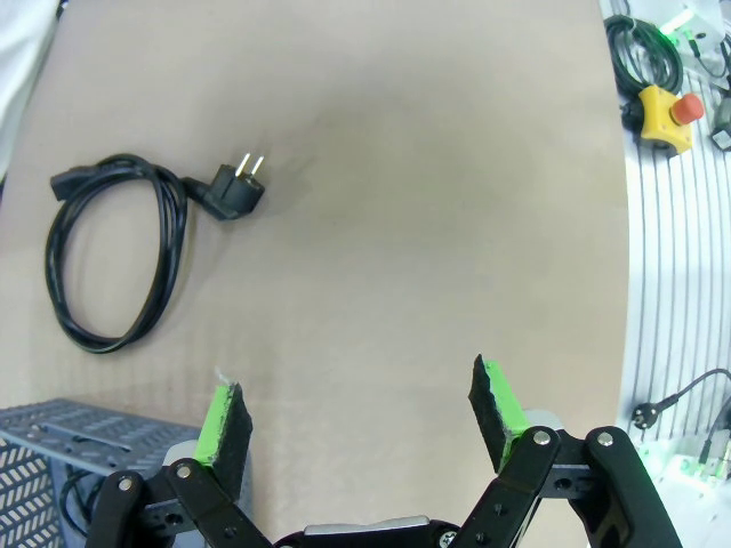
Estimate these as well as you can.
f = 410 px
**Measure the surface at (110,361) to the surface at (358,127), straight line.
Options: 0.41 metres | 0.28 metres**
0.28 metres

**Measure the yellow emergency-stop box located at (663,114) to the surface at (128,396), straight line.
Options: 0.67 metres | 1.43 metres | 3.06 metres**
0.67 metres

**Measure the surface at (475,496) to the surface at (496,417), straight line.
Options: 0.23 metres | 0.12 metres | 0.03 metres | 0.06 metres**
0.23 metres

**Measure the surface at (98,33) to the surface at (374,71), straight line.
Options: 0.15 metres | 0.30 metres**
0.30 metres

**How much farther away does the yellow emergency-stop box located at (663,114) sit than the surface at (374,71)?
Options: 0.14 metres | 0.08 metres**
0.08 metres

**Let me know the depth of the surface at (98,33).
Options: 0.14 metres | 0.32 metres**
0.32 metres

